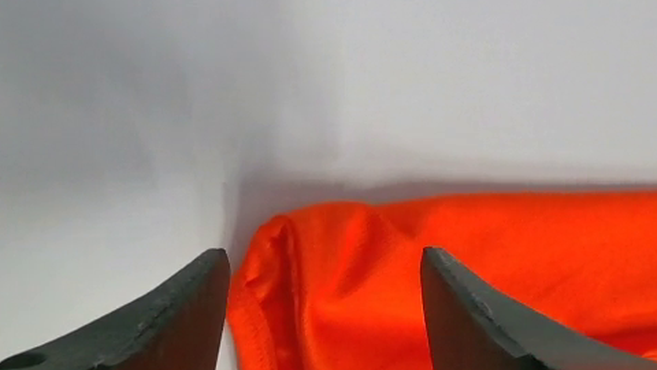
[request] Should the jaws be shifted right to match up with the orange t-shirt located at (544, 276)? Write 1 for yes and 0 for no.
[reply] 1
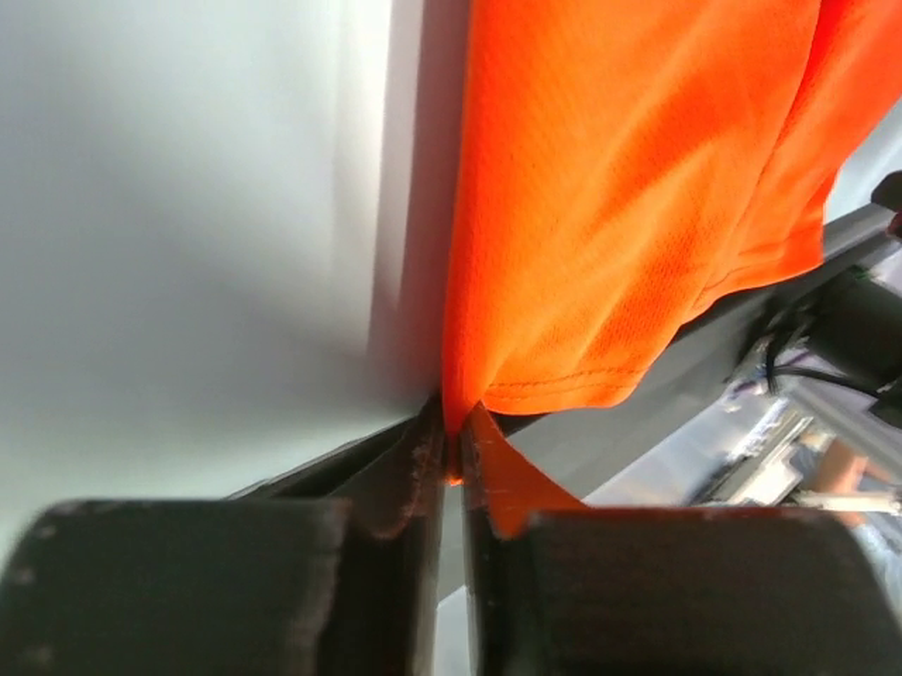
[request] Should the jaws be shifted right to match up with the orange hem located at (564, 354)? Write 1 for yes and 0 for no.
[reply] 1
